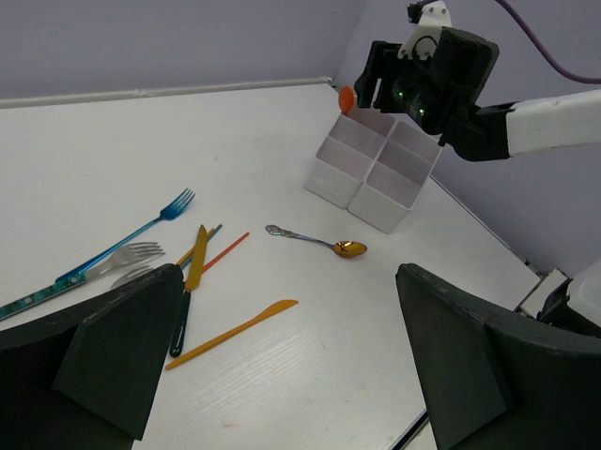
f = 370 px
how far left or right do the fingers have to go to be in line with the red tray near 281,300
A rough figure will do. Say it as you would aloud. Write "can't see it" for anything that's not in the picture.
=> can't see it
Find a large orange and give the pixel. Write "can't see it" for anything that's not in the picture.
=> can't see it
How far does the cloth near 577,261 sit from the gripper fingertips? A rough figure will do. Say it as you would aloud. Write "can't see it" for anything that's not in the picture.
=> can't see it
